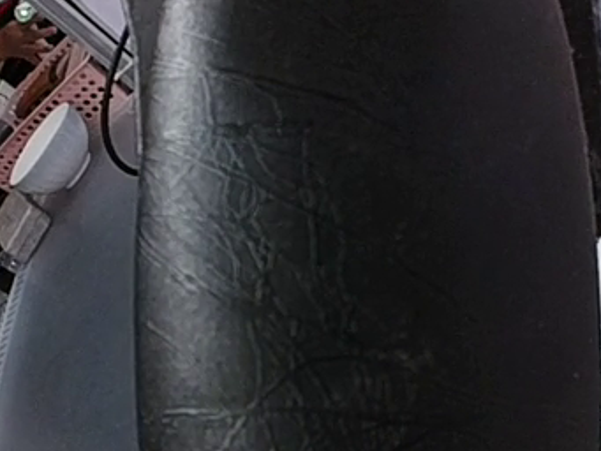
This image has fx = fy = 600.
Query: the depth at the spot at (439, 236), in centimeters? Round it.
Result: 7 cm.
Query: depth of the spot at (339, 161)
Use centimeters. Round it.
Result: 7 cm.
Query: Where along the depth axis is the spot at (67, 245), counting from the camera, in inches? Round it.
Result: 24 in.
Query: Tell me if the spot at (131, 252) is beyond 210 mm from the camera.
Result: Yes.
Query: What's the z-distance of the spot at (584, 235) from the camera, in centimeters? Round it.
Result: 7 cm.
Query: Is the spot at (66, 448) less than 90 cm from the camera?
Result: Yes.
